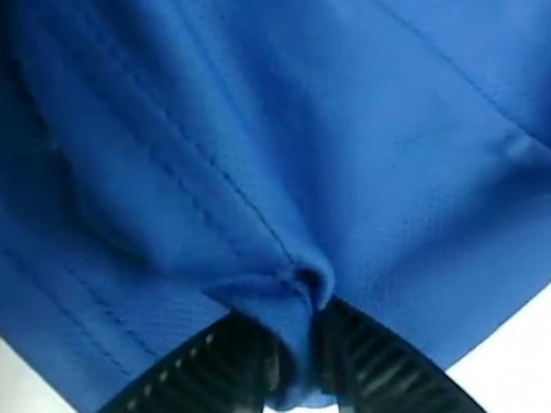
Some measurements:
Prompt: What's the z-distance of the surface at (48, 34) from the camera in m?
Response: Somewhere near 0.113 m.

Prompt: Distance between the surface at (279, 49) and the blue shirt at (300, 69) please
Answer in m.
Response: About 0.006 m, straight-line.

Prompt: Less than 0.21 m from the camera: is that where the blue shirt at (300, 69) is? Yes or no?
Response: Yes.

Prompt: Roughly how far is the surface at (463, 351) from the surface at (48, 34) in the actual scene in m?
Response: That's roughly 0.106 m.

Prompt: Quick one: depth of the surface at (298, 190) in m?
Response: I'd say 0.130 m.

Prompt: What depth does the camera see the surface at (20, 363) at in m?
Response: Its depth is about 0.126 m.

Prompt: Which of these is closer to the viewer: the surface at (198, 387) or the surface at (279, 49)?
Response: The surface at (198, 387), it seems.

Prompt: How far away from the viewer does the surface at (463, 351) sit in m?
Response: 0.142 m or so.

